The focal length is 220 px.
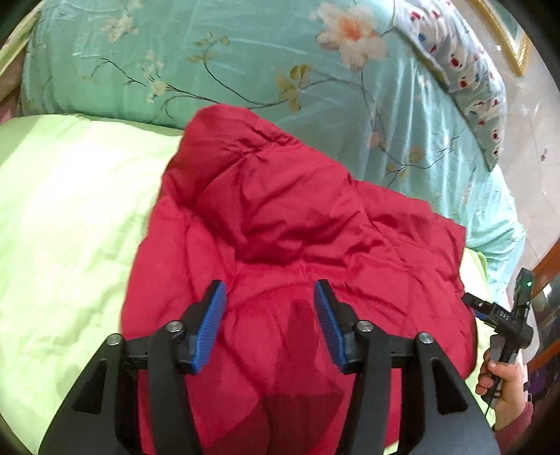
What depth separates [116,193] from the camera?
0.193 m

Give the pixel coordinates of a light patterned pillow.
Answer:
(466,81)

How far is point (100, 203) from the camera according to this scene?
0.589 feet

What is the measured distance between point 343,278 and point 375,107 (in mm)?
269

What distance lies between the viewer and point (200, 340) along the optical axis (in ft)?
0.224

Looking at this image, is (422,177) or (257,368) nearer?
(257,368)

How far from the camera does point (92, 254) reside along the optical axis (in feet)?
0.513

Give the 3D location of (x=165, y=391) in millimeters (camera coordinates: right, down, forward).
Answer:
(-29, 45, 42)

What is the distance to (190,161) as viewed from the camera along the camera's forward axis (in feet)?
0.465

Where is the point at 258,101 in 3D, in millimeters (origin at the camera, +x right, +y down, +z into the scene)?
(-15, -168, 251)

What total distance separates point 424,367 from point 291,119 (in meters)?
0.303

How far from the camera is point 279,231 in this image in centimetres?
13.4

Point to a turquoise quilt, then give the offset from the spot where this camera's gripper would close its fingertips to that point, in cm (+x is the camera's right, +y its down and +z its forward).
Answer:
(228,60), offset (-5.1, -24.2, 7.2)

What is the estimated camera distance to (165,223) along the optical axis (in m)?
0.134

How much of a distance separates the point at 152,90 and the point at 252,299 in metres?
0.293

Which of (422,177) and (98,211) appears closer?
(98,211)

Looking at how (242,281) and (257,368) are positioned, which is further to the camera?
(242,281)

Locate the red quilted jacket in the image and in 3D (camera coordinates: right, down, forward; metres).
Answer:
(298, 245), at (0.018, 0.011, 0.140)

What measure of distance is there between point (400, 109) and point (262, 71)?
0.729 ft

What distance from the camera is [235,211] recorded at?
135 millimetres
